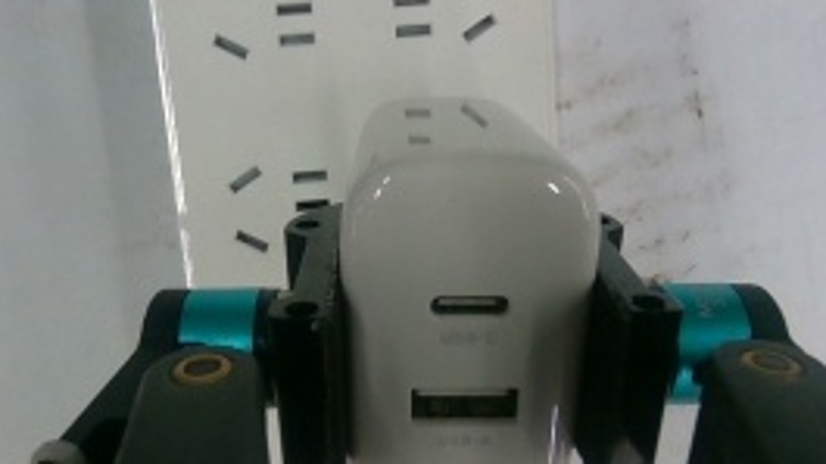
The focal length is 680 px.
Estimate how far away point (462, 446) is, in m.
0.098
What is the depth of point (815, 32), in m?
0.179
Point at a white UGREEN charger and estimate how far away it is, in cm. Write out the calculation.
Position in the image: (469, 244)
Edge pixels: (350, 312), (587, 312)
Size in the image = 587 - 350 = 237 px
Physical size: about 3.2 cm
Distance = focal length * physical size / size in the image = 680 * 3.2 / 237 = 9.2 cm
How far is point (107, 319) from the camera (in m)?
0.184
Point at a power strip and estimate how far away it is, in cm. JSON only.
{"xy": [325, 20], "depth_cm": 14.5}
